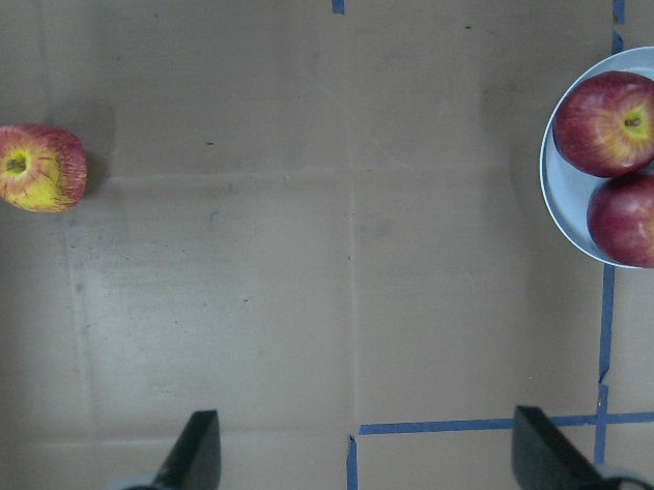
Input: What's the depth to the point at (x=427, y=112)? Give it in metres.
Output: Approx. 0.408 metres
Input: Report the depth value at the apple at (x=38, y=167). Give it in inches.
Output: Approx. 13.9 inches
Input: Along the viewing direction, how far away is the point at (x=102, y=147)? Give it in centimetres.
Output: Approx. 41.2 centimetres
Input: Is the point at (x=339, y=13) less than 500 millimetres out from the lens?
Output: Yes
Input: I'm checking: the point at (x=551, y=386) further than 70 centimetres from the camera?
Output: No
